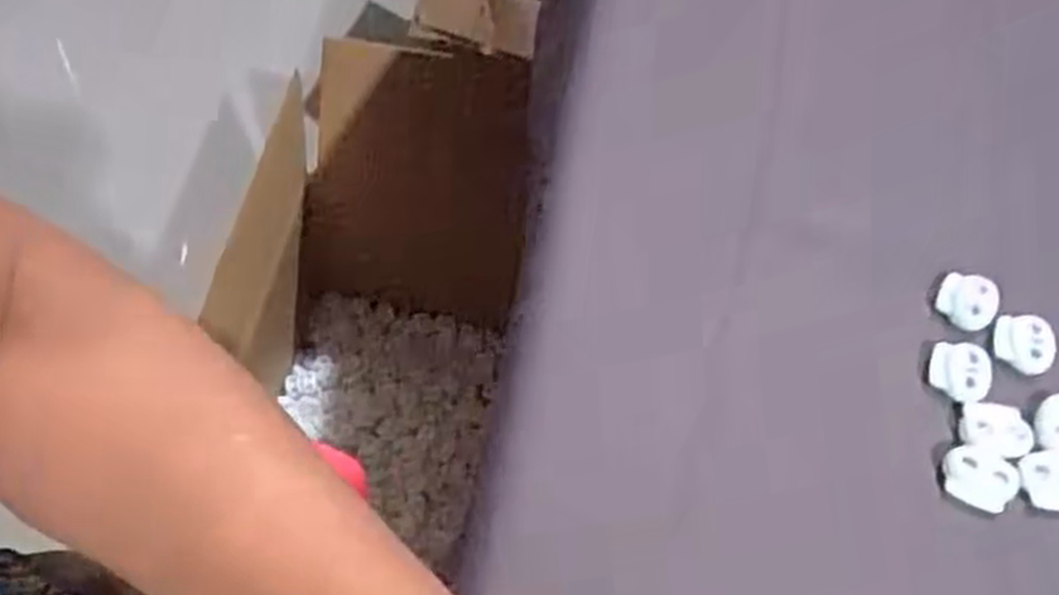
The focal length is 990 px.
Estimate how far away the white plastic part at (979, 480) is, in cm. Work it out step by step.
Opposite edges: (940, 462), (1018, 495)
True size ≈ 2.7 cm
Size in the image = √((1018 - 940)² + (495 - 462)²) = 85 px
Distance = focal length × true size / size in the image = 990 × 2.7 / 85 = 31.4 cm
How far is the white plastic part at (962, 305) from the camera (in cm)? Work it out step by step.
Opposite edges: (933, 302), (1000, 302)
True size ≈ 2.3 cm
Size in the image = 1000 - 933 = 67 px
Distance = focal length × true size / size in the image = 990 × 2.3 / 67 = 34.0 cm
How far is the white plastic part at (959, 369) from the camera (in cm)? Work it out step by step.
Opposite edges: (926, 372), (992, 373)
True size ≈ 2.2 cm
Size in the image = √((992 - 926)² + (373 - 372)²) = 66 px
Distance = focal length × true size / size in the image = 990 × 2.2 / 66 = 33.0 cm
